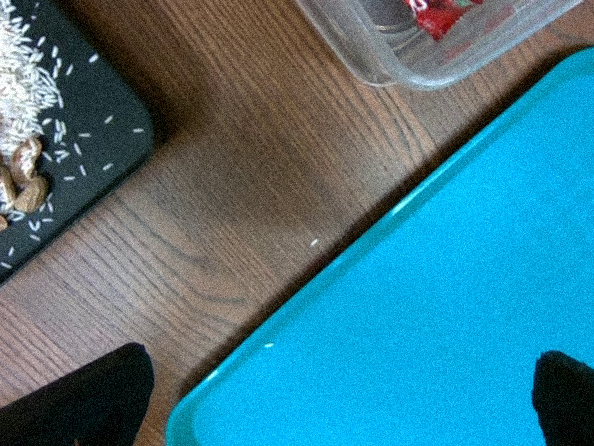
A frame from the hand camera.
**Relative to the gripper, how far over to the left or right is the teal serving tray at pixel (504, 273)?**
113 millimeters to the right

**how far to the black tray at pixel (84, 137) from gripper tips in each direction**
151 millimeters to the left, 15 millimeters up, 159 millimeters forward

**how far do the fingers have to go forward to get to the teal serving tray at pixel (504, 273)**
168 millimeters

